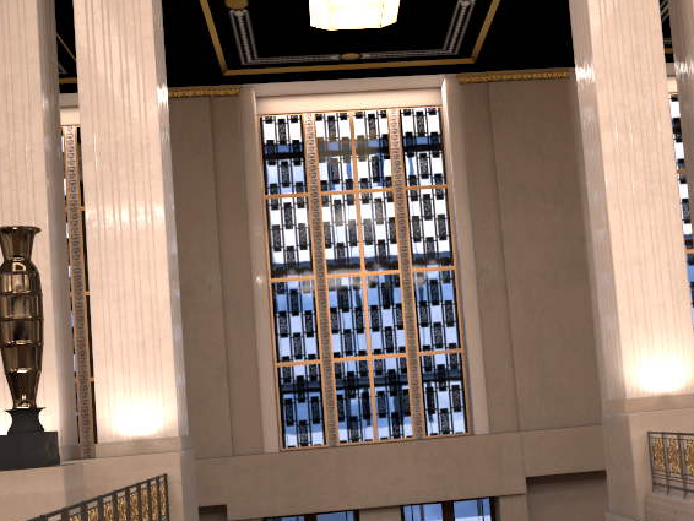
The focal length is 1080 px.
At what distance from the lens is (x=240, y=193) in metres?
16.8

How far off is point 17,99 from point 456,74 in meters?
8.58

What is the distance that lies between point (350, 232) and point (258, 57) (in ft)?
10.2

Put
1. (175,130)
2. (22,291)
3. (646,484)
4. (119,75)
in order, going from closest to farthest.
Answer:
(22,291) → (646,484) → (119,75) → (175,130)

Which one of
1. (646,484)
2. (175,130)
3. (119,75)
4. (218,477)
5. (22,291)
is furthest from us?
(175,130)

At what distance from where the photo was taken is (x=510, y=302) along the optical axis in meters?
16.6

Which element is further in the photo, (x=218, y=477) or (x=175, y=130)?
(x=175, y=130)

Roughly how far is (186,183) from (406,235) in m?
3.51

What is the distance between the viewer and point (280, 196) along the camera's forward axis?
17.4 meters

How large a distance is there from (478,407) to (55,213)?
8.24 meters

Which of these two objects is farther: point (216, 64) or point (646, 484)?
point (216, 64)

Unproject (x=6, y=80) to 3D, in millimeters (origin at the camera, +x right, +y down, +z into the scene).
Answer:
(-3031, -1604, 10065)

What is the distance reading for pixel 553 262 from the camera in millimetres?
16691

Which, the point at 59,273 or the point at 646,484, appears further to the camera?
the point at 59,273

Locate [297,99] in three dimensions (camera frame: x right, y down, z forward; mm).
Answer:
(-781, -2570, 17641)

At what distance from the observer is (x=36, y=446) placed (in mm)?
8165

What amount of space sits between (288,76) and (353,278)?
129 inches

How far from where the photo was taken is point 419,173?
57.6 ft

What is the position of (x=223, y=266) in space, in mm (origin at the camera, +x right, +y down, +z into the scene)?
(-1858, 103, 16646)

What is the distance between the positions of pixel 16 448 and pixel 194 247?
863 centimetres

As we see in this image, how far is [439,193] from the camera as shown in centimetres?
1750

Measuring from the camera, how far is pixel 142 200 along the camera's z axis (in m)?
9.93

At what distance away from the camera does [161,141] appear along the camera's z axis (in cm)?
1006
